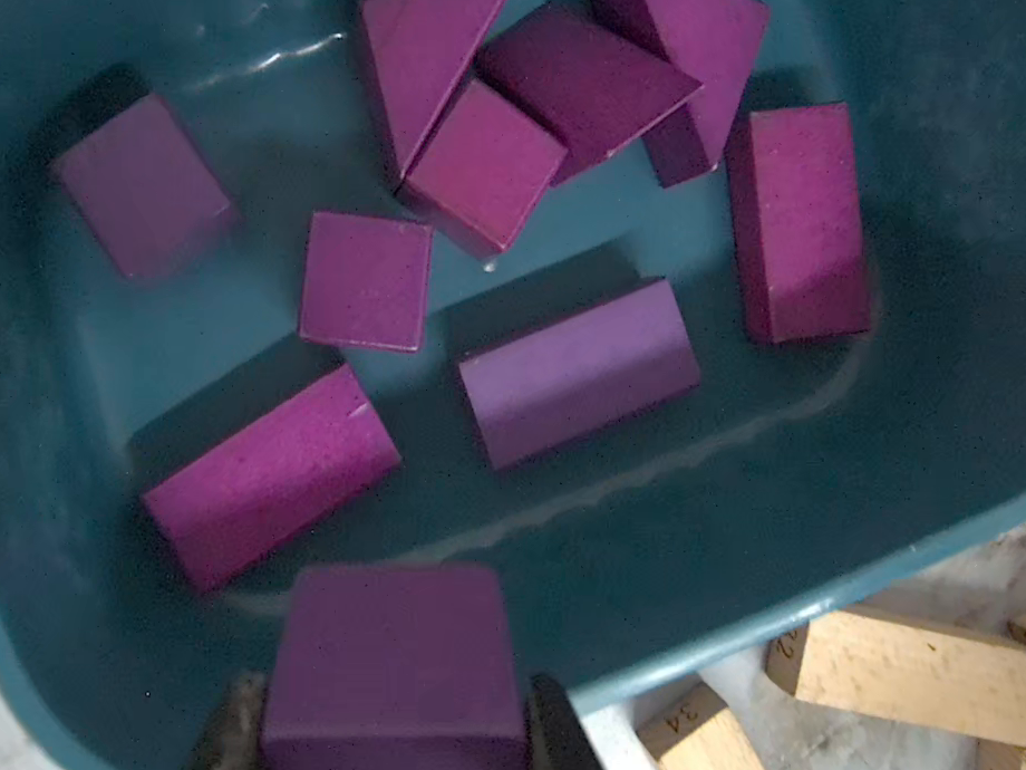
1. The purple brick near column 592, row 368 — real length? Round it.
Roughly 0.06 m.
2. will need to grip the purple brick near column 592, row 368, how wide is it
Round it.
Roughly 0.03 m.
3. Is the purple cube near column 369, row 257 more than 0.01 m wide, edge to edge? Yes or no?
Yes.
